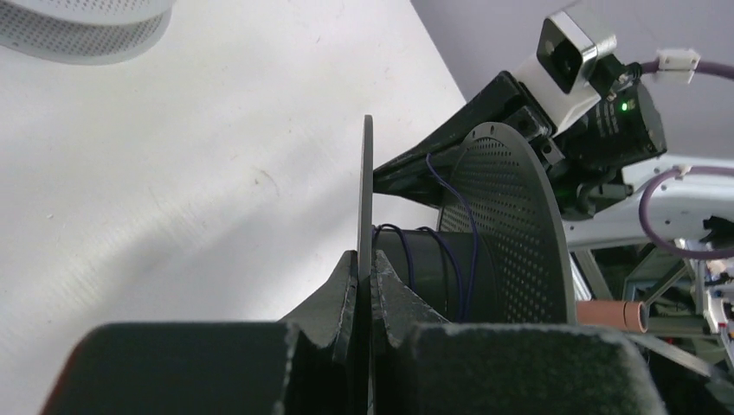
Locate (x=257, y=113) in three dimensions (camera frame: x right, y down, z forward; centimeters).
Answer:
(-13.7, -11.8, 44.8)

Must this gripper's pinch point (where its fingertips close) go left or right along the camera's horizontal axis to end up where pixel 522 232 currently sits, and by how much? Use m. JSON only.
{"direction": "right", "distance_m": 0.056}

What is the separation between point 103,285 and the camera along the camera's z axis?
0.31 m

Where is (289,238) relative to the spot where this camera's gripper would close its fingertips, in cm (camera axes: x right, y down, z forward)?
(-9.6, 1.2, 29.2)

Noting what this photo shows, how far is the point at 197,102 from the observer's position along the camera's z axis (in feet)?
1.32

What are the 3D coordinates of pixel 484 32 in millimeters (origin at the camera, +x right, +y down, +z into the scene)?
(215, -346, 717)

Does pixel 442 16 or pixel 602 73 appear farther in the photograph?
pixel 442 16

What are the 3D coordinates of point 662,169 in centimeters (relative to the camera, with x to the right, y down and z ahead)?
(29.4, -4.3, 37.5)

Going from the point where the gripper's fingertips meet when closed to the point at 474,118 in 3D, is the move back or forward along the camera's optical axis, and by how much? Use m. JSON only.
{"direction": "forward", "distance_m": 0.122}

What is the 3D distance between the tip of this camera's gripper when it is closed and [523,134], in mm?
170

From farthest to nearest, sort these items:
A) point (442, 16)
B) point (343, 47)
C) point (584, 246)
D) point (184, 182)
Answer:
1. point (442, 16)
2. point (343, 47)
3. point (584, 246)
4. point (184, 182)

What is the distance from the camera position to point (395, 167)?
0.27 m

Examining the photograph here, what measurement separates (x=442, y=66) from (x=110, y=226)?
640 mm

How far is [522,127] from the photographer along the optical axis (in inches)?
10.45

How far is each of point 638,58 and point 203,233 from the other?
701 millimetres

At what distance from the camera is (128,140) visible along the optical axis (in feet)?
1.15

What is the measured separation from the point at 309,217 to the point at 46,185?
251 millimetres

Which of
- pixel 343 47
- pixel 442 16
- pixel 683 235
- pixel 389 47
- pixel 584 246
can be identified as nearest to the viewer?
pixel 683 235

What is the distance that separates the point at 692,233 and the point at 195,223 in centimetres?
54.5

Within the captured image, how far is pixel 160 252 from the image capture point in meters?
0.35

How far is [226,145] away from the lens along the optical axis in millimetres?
414

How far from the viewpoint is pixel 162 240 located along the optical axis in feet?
1.15

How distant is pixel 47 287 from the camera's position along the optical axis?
290 mm

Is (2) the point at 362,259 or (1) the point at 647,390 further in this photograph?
(2) the point at 362,259

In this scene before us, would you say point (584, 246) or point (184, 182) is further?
point (584, 246)

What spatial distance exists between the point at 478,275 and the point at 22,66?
1.302 ft

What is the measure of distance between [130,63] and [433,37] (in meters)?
0.58
